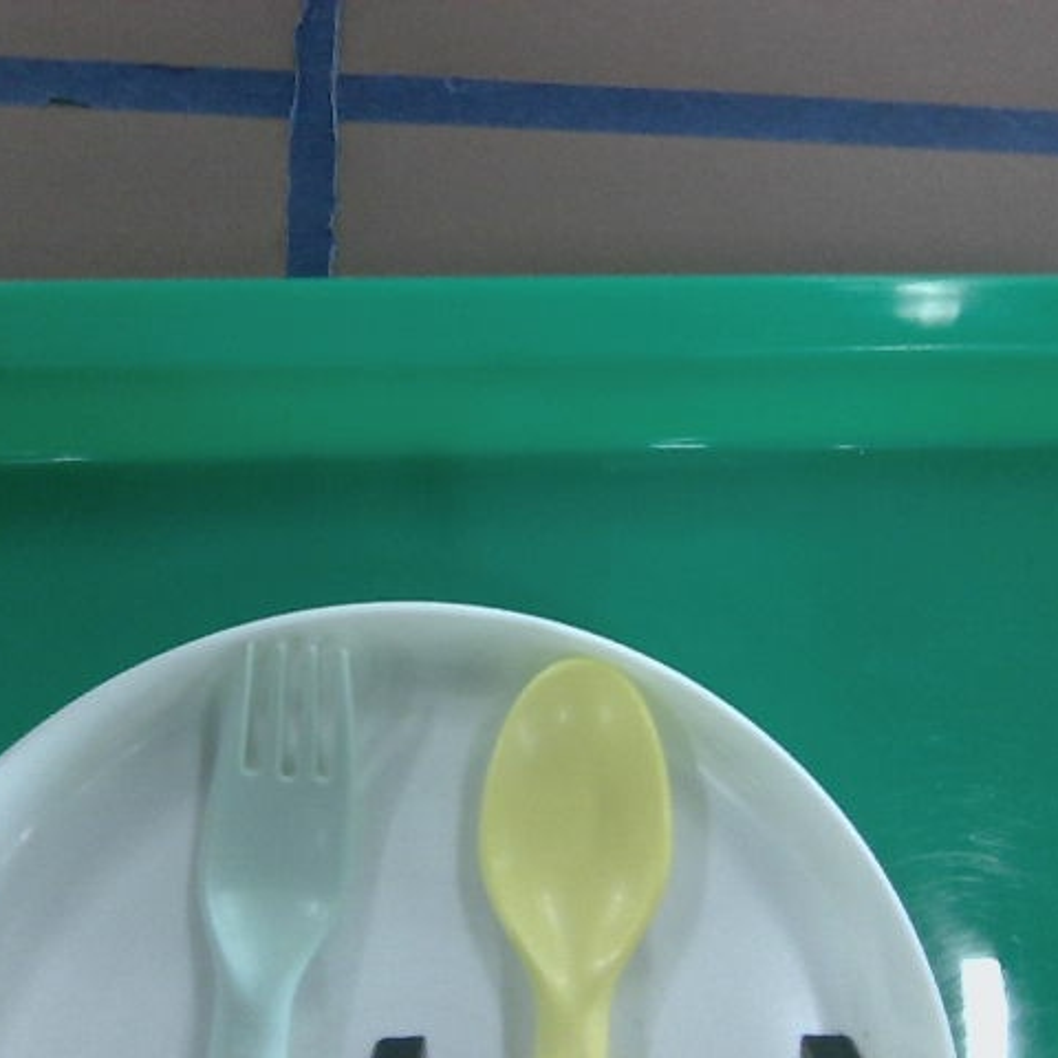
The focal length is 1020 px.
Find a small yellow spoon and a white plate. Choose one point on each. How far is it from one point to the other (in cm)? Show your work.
Small yellow spoon: at (578, 838), depth ≈ 17.6 cm
White plate: at (80, 884), depth ≈ 17.2 cm
Offset across the image ≈ 8.4 cm
Depth offset = 17.6 − 17.2 = 0.4 cm
Distance = √(offset across the image² + depth offset²) = √(8.4² + 0.4²) = 8.4 cm
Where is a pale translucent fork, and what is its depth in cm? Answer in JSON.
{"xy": [281, 827], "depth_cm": 17.4}
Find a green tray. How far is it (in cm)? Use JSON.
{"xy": [499, 508], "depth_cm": 19.3}
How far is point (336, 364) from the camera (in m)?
0.164
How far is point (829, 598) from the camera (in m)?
0.197
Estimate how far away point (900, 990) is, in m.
0.173
